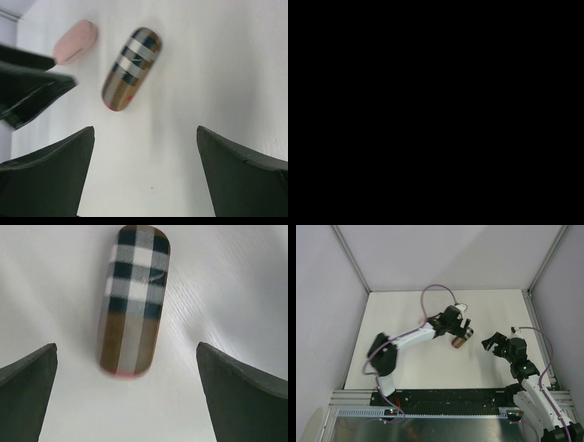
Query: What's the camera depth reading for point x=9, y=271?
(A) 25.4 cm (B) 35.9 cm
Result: A
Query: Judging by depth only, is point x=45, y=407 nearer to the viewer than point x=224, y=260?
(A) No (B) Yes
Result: B
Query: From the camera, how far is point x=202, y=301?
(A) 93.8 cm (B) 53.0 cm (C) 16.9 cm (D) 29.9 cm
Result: D
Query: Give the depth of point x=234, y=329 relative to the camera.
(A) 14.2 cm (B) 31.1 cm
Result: B
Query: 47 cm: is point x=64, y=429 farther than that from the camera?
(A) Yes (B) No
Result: B
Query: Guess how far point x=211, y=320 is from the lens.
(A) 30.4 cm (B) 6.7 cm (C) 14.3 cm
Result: A
